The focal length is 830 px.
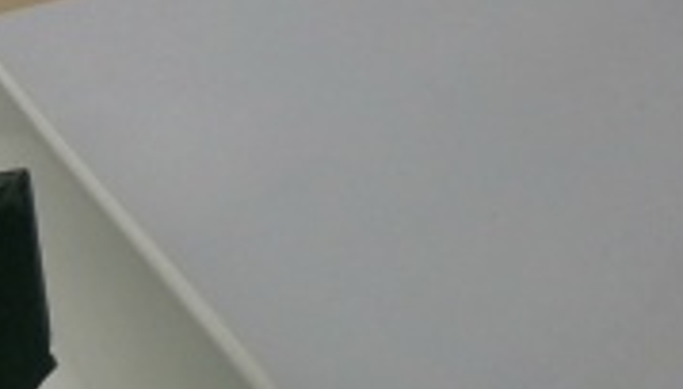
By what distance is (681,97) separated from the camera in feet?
1.228

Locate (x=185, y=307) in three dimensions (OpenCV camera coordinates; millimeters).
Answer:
(-25, 18, 132)

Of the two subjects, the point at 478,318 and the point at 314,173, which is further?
the point at 314,173

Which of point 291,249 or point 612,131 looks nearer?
point 291,249

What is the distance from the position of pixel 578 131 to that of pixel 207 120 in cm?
15.6

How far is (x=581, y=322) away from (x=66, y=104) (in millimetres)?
225

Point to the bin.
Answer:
(116, 348)

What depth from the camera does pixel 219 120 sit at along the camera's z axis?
13.58 inches

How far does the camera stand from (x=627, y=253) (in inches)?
11.23

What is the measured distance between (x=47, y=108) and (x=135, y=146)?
50mm

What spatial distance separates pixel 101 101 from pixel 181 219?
9.1 cm

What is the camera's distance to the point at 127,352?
175 mm

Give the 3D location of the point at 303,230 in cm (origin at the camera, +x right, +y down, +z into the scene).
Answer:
(-1.3, 1.2, 28.9)

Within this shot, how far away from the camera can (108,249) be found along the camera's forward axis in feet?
0.517

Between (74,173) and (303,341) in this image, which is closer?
(74,173)

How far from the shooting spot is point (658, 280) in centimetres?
27.5

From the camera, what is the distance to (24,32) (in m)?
0.403

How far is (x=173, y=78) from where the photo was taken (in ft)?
1.219
